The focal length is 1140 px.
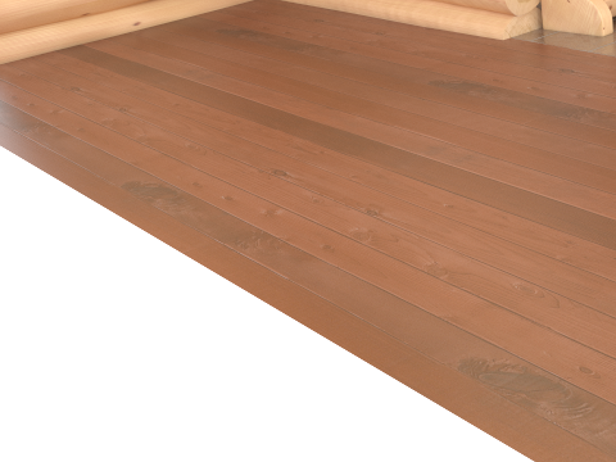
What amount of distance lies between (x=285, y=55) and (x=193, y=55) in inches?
30.1

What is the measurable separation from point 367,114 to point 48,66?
10.5ft

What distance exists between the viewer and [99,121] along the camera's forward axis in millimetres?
6917

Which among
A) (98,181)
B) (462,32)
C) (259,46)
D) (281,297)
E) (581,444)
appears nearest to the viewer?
(581,444)

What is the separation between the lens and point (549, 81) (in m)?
6.28

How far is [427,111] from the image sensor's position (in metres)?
6.12

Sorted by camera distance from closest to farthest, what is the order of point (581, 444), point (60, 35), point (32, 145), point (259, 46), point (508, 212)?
point (581, 444), point (508, 212), point (32, 145), point (259, 46), point (60, 35)

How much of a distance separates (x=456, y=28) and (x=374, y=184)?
275 centimetres

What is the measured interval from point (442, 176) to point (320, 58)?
8.41 feet

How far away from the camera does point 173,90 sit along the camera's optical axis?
24.0 feet

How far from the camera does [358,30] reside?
26.6ft

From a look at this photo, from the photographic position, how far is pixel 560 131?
216 inches

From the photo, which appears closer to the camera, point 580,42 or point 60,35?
point 580,42

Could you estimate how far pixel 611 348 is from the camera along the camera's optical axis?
139 inches

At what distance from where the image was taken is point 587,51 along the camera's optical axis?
672 centimetres

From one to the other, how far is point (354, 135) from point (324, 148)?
0.70 feet

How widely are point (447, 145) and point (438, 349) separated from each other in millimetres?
2024

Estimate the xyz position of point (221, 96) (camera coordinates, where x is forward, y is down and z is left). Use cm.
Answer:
(701, -81, 52)

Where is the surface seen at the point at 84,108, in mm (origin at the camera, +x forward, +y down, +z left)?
(7241, -759, 1379)

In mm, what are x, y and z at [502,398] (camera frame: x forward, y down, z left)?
(3386, 505, -585)

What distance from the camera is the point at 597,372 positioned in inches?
135

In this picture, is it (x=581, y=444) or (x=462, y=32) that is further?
(x=462, y=32)

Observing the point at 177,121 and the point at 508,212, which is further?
the point at 177,121
